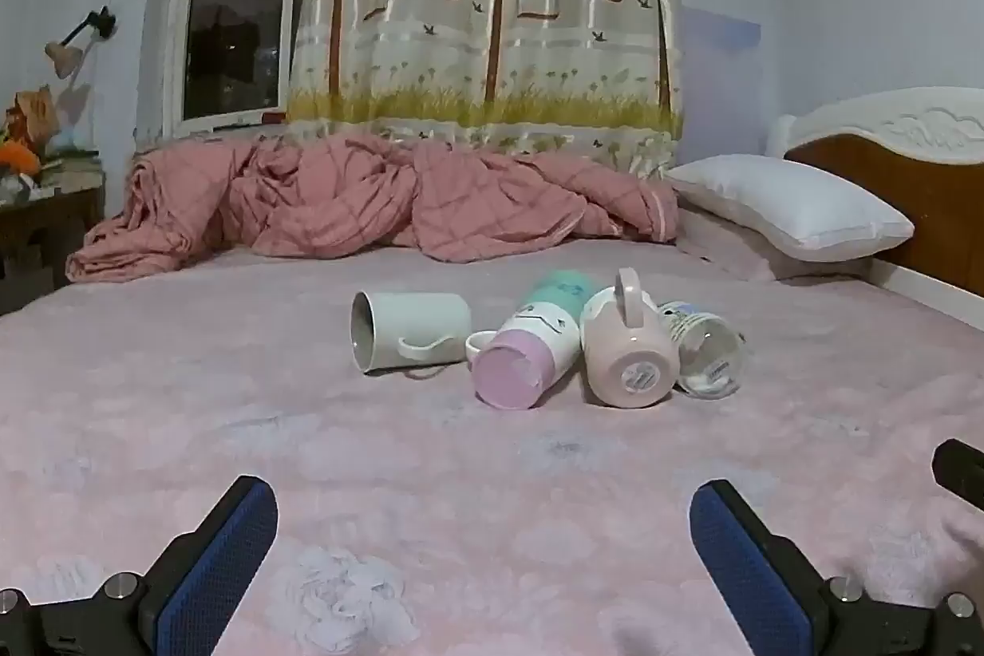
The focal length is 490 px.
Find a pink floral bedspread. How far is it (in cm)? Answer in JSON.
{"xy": [480, 636], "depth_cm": 18.9}
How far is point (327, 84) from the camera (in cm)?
127.1
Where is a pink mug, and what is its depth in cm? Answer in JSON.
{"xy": [630, 355], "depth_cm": 40.3}
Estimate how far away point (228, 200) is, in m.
1.060
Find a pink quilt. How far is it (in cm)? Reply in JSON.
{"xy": [346, 193], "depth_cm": 108.0}
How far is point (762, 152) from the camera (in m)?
1.455
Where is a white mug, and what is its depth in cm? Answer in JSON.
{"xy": [395, 329], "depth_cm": 46.7}
